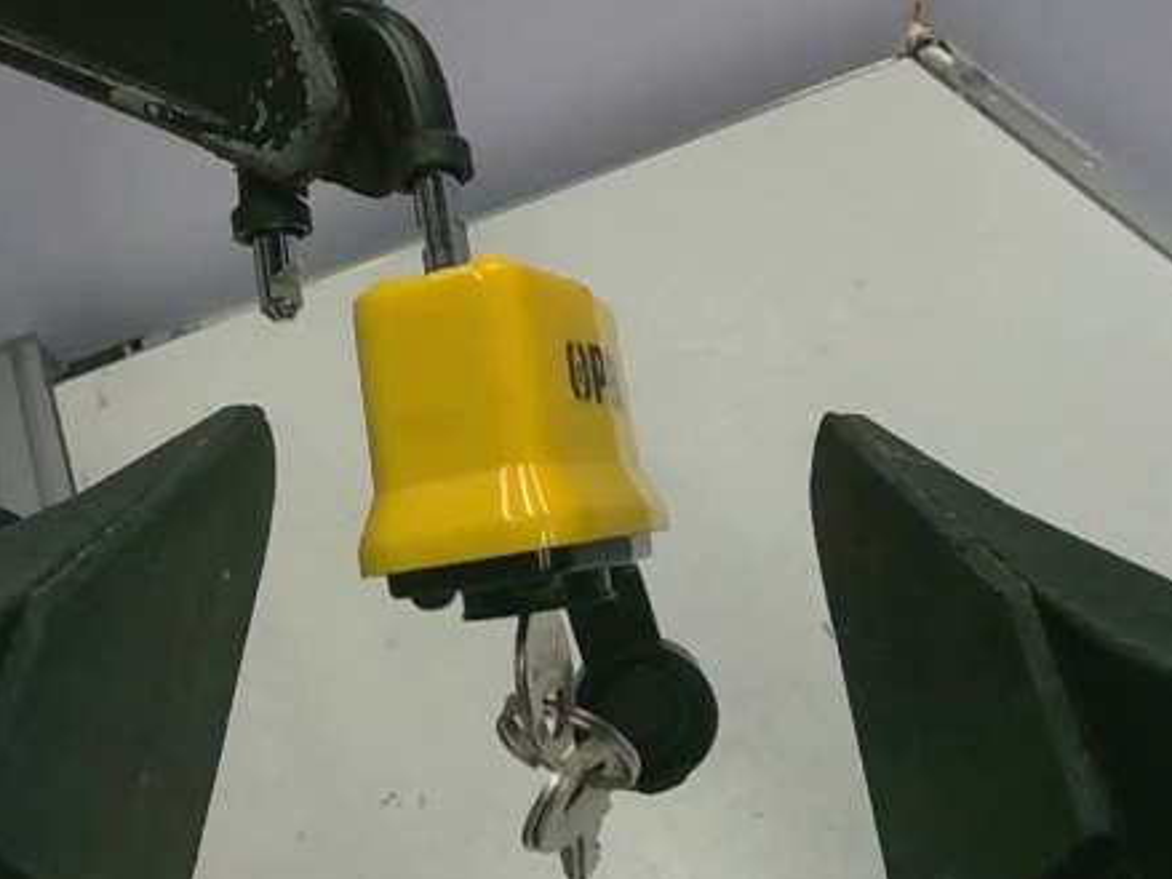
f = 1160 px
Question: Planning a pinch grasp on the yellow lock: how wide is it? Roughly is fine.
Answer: about 3 cm

